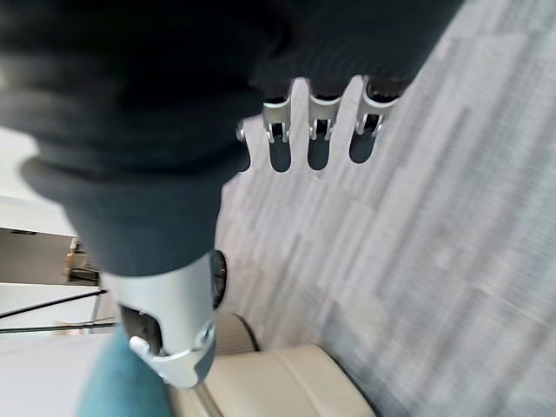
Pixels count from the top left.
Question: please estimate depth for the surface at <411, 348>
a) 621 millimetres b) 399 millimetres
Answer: a)

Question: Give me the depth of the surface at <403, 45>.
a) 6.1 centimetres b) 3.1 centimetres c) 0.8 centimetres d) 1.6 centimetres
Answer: a)

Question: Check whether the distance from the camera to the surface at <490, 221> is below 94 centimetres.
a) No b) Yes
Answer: b)

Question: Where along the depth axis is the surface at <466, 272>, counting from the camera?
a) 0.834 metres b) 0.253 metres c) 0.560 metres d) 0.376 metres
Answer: c)

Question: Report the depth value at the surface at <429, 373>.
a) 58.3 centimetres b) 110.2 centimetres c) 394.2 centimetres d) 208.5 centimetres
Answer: a)

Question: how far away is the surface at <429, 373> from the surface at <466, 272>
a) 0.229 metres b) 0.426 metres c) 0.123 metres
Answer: a)

